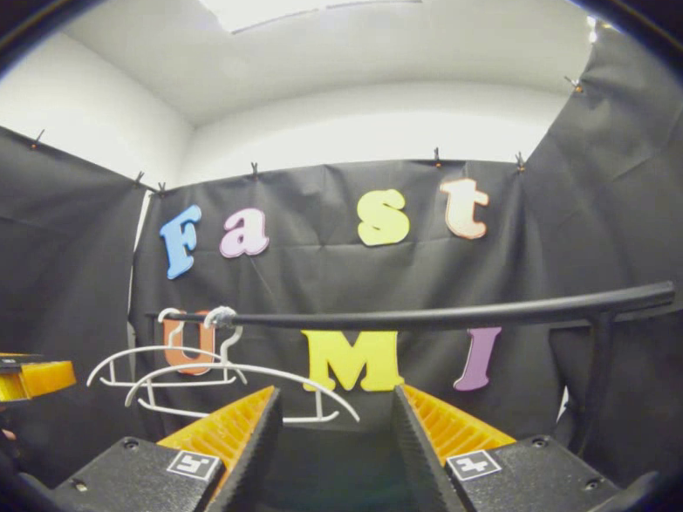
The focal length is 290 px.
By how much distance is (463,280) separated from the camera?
3.106ft

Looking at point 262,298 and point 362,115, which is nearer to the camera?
point 262,298

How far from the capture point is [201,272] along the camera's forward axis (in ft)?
3.52

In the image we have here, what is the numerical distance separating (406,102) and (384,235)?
1599 mm

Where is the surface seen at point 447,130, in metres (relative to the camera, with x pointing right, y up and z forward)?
(0.748, 1.025, 1.714)

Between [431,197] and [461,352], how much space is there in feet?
2.32

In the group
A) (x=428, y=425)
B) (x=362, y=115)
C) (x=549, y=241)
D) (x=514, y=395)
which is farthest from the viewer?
(x=362, y=115)

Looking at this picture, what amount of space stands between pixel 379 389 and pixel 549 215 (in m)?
1.01

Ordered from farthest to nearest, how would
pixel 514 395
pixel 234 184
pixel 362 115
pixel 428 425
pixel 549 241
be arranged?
pixel 362 115, pixel 234 184, pixel 549 241, pixel 514 395, pixel 428 425

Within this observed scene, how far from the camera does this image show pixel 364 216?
1.11 m

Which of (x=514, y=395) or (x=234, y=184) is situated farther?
(x=234, y=184)

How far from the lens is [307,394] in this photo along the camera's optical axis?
823mm

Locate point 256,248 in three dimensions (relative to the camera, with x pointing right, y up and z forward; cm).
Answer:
(-33.9, 3.9, 109.6)

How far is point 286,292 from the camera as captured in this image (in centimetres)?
99.5

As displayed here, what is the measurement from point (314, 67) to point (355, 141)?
3.610 ft

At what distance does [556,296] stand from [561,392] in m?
0.42

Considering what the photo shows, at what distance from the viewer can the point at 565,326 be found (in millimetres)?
708

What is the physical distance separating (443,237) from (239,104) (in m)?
2.33

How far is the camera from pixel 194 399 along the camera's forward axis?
82.3 cm

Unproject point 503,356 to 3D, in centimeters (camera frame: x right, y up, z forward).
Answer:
(57.1, -38.2, 80.5)

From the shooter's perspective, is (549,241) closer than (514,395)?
No

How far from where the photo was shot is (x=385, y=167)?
1.22 meters

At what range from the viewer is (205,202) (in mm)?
1237
